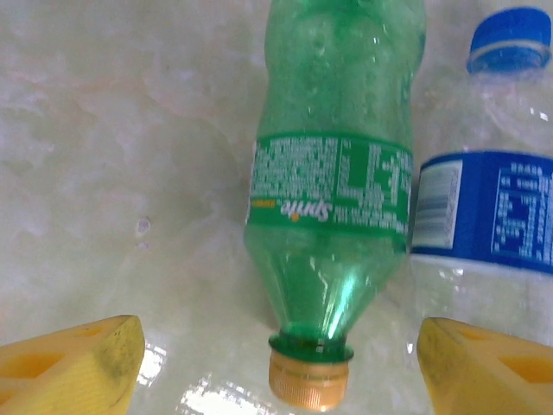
Question: camera to the spot at (502, 159) distance pls
Measure in centimeters.
Answer: Its depth is about 12.2 cm.

Question: What's the z-distance of the green bottle at pixel (333, 191) from the camera (centimeters)?
Answer: Maybe 10.6 cm.

Question: Let me know the depth of the spot at (275, 40). Measure in centimeters.
Answer: About 12.6 cm from the camera.

Question: From the camera, how far is the spot at (473, 153) (centimeters)?
Answer: The depth is 12.7 cm.

